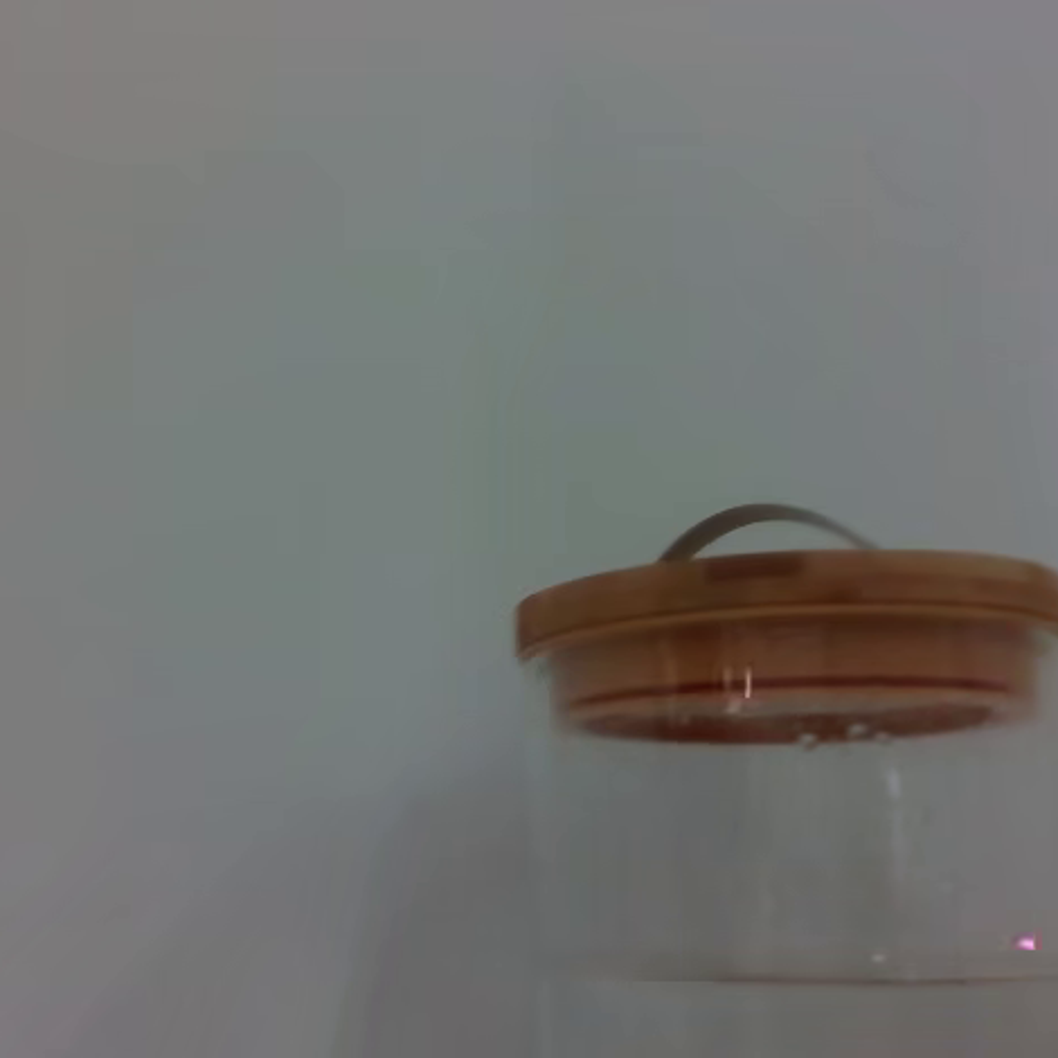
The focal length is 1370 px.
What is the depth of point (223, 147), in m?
0.552
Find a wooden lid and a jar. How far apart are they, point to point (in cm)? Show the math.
Wooden lid: at (874, 584), depth ≈ 32.3 cm
Jar: at (809, 827), depth ≈ 37.0 cm
Offset across the image ≈ 6.7 cm
Depth offset = 37.0 − 32.3 = 4.7 cm
Distance = √(offset across the image² + depth offset²) = √(6.7² + 4.7²) = 8.2 cm
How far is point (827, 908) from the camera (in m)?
0.370
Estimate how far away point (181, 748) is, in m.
0.488
